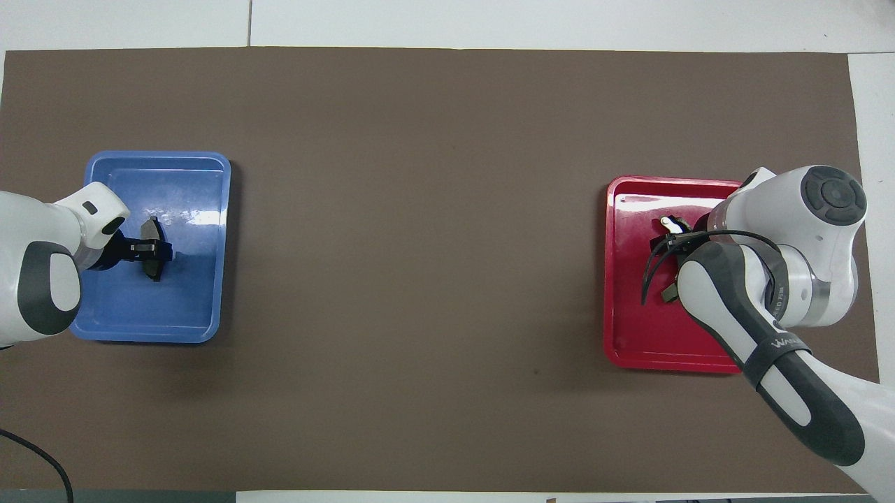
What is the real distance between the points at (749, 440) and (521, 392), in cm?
39.4
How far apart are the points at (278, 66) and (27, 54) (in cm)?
48.9
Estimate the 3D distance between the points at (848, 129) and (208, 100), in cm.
118.0
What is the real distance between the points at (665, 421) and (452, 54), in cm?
76.1
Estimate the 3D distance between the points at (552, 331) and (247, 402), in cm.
54.0
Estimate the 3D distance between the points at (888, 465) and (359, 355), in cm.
68.4
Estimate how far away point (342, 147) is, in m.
0.879
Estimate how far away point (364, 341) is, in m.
0.842
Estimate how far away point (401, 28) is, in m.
0.910
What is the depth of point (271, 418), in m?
0.819
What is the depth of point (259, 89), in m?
0.887
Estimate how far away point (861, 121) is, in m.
0.880
